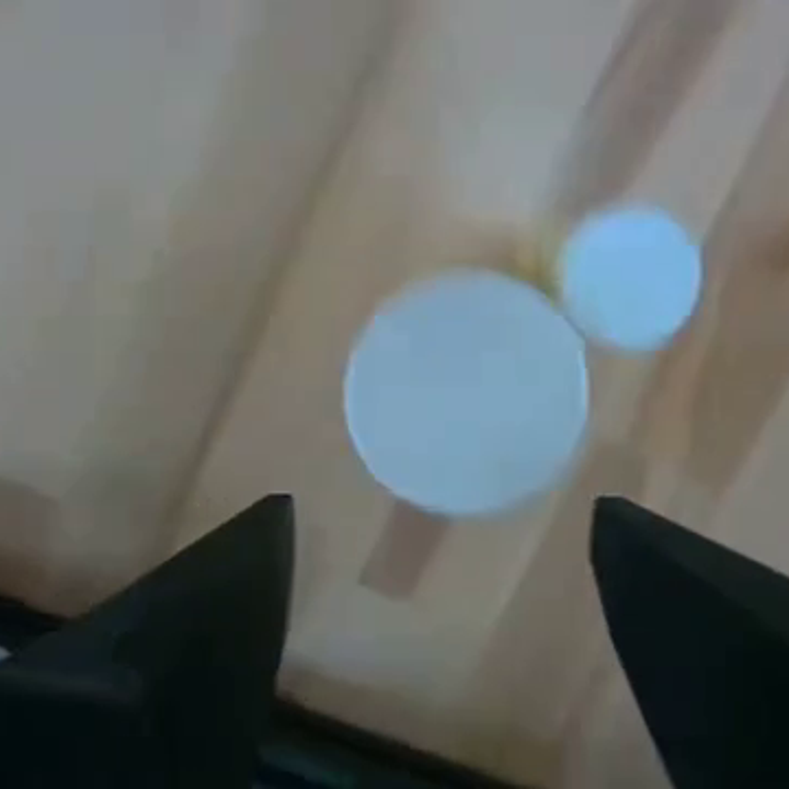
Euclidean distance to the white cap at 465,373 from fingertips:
3 cm
